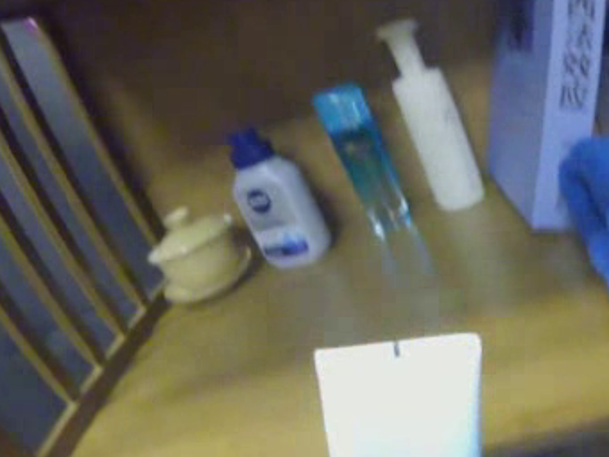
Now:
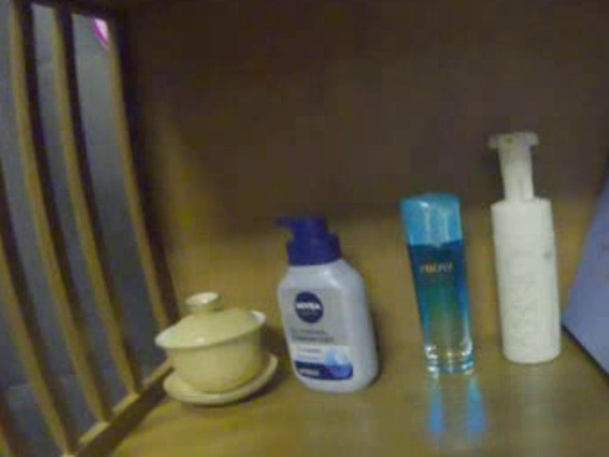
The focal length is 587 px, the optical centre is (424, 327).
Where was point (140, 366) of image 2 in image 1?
[142, 285]
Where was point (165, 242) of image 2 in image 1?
[139, 177]
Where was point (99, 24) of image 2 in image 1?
[27, 21]
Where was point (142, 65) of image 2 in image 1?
[74, 41]
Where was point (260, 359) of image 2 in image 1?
[236, 253]
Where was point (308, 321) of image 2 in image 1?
[262, 213]
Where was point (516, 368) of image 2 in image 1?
[449, 214]
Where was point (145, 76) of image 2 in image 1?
[80, 48]
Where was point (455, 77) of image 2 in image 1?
out of view
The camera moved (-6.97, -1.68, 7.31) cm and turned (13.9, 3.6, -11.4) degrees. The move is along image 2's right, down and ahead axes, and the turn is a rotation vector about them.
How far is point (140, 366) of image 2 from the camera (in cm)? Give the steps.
In image 1: (142, 285)
Lens distortion: too large to triangulate
Depth by eye: about 42.0 cm
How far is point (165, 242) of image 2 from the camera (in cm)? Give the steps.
In image 1: (139, 177)
Lens distortion: too large to triangulate
Depth by eye: about 46.7 cm
